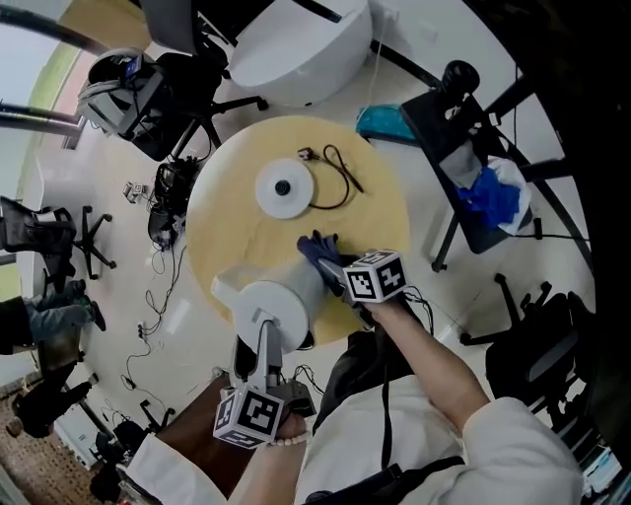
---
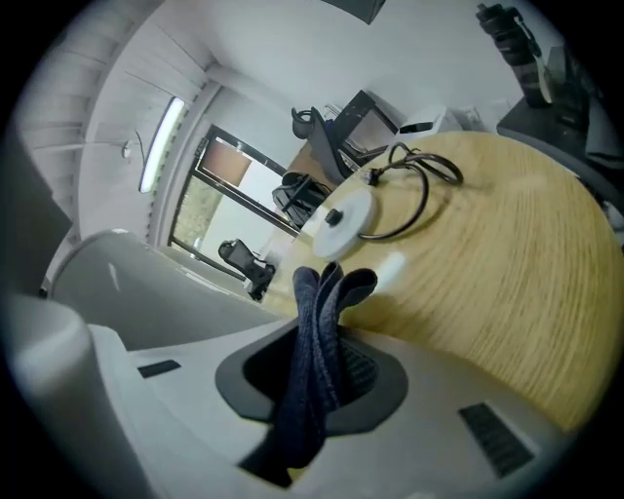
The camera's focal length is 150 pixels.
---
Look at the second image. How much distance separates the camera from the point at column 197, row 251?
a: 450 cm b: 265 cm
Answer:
b: 265 cm
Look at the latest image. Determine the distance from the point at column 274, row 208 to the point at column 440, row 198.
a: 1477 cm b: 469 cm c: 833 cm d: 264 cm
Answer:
d: 264 cm
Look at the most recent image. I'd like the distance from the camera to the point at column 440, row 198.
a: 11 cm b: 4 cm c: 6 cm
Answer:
a: 11 cm
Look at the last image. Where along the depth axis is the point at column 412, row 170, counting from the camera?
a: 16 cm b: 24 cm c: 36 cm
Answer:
a: 16 cm
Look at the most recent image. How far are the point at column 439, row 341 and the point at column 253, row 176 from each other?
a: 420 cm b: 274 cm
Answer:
b: 274 cm
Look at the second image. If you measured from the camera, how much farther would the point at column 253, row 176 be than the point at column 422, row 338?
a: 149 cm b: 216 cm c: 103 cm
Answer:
b: 216 cm
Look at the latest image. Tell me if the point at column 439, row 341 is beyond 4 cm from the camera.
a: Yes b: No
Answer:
a: Yes
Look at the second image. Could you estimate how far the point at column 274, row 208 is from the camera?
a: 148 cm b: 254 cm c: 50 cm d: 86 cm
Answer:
b: 254 cm
